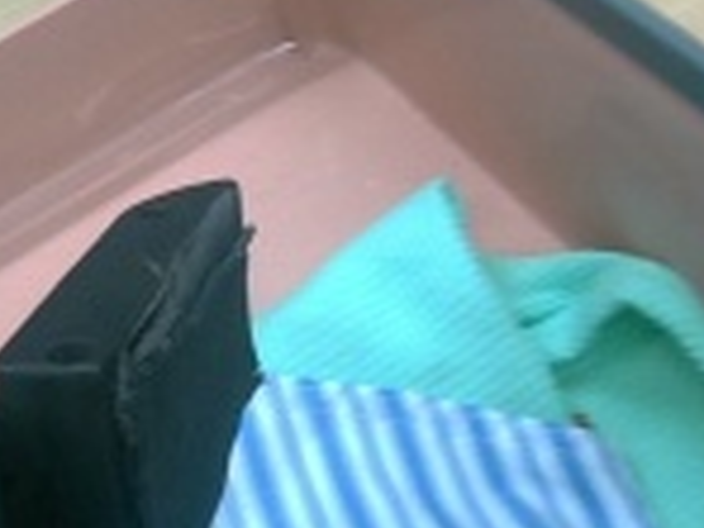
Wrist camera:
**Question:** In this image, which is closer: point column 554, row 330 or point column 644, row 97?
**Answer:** It looks like point column 644, row 97 is nearer.

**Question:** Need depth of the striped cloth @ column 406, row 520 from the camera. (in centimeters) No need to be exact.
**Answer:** About 21 cm.

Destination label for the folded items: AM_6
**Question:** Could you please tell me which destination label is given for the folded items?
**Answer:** The destination label for the folded items is AM_6.

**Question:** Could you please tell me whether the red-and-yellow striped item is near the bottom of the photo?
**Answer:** It is, but its stripes are blue and white

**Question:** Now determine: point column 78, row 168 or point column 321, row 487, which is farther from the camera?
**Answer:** Farther: point column 78, row 168

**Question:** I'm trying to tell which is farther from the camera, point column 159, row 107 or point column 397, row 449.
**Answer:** Point column 159, row 107 is more distant.

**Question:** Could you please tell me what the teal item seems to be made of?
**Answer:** Soft, ribbed fabric

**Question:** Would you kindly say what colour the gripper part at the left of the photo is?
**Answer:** Black

